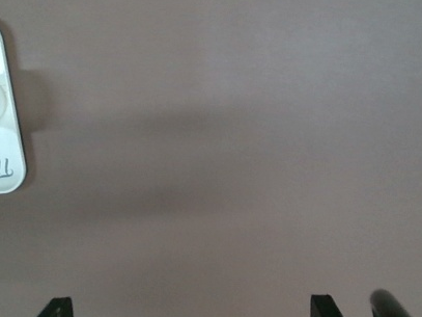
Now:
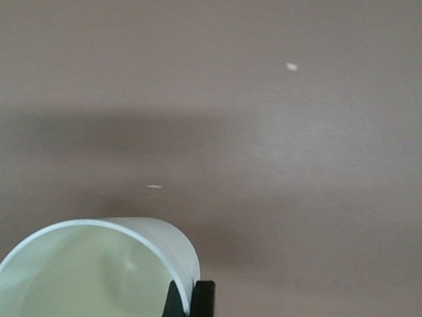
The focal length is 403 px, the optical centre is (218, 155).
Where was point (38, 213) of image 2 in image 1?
[181, 6]
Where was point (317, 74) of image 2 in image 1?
out of view
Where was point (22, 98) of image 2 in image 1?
out of view
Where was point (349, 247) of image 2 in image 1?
[379, 5]
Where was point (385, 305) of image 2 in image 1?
[405, 41]
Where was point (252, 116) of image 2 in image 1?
out of view
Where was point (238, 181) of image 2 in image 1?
out of view
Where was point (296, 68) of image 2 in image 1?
out of view
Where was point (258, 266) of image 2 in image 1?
[321, 24]
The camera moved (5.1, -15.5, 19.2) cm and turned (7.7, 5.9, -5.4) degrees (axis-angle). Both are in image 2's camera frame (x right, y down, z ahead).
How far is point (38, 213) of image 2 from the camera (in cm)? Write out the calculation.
In image 1: (181, 6)
Lens distortion: small
Without the rotation = (181, 6) rotated by (-7.7, -5.9, 5.4) degrees = (152, 59)
Disparity in y = 59 - 213 = -154 px
Pixels from centre = 59 - 155 = -96 px
Depth = (focal length * move down - pixels from centre * move ahead) / disparity = (403 * (-15.5) - (-96) * 19.2) / (-154) = (-6246.5 - (-1843.2)) / (-154) = -4403.3 / (-154) = 28.6 cm
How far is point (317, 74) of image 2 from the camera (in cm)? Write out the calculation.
In image 1: out of view, so can't triangulate
Depth ~ 28.2 cm
